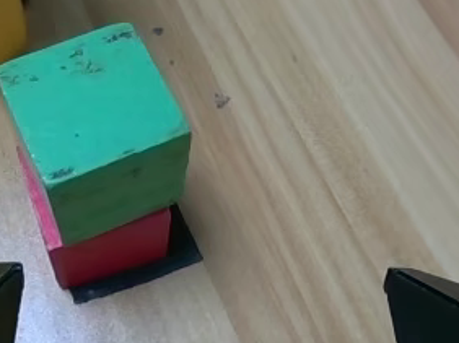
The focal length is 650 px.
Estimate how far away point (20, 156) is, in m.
0.191
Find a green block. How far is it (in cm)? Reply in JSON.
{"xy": [95, 124], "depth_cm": 15.8}
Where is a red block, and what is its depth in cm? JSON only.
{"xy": [108, 249], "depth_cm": 20.5}
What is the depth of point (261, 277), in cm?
23.2
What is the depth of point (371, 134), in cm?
25.6
